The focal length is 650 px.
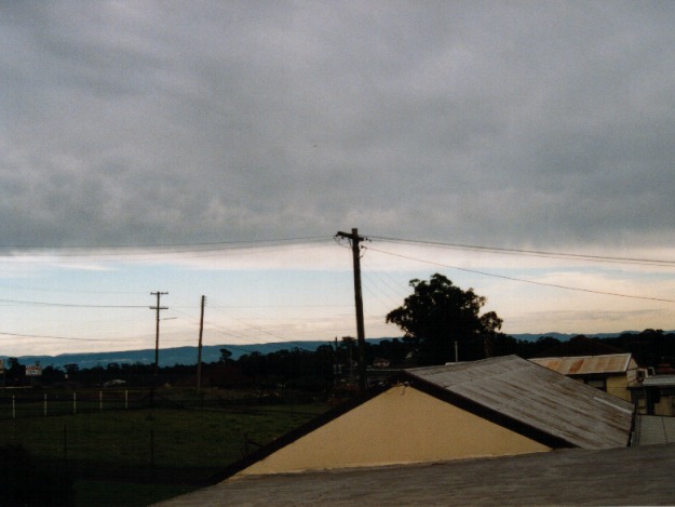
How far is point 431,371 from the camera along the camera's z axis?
46.5 ft

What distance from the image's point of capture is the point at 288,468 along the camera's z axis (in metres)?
12.5

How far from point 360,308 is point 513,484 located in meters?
19.2

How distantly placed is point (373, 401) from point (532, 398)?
5.49 m

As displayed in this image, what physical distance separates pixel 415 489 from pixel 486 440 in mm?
3809

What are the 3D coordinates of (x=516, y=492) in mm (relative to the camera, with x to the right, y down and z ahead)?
(1981, 2640, 7211)

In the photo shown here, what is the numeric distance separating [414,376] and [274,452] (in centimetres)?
308

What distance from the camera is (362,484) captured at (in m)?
9.65

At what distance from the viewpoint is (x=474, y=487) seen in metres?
7.96

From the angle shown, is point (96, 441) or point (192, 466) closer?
point (192, 466)

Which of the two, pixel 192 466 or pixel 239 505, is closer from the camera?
pixel 239 505

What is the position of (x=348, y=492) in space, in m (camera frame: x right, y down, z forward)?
(0.15, 3.26, 8.89)

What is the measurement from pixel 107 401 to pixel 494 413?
5912 cm

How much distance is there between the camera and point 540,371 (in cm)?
2469

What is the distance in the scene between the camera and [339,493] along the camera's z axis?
29.1ft

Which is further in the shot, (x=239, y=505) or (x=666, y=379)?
(x=666, y=379)

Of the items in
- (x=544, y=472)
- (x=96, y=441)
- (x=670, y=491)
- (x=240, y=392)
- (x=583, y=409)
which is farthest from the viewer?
(x=240, y=392)

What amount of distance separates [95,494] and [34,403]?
43497 mm

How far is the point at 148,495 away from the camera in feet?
69.4

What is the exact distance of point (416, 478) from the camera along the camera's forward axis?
9707 millimetres

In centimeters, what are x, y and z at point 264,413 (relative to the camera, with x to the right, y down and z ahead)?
(-615, 1340, 5457)

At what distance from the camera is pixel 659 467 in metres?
7.51

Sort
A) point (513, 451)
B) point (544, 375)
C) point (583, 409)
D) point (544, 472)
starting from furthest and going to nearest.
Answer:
point (544, 375), point (583, 409), point (513, 451), point (544, 472)
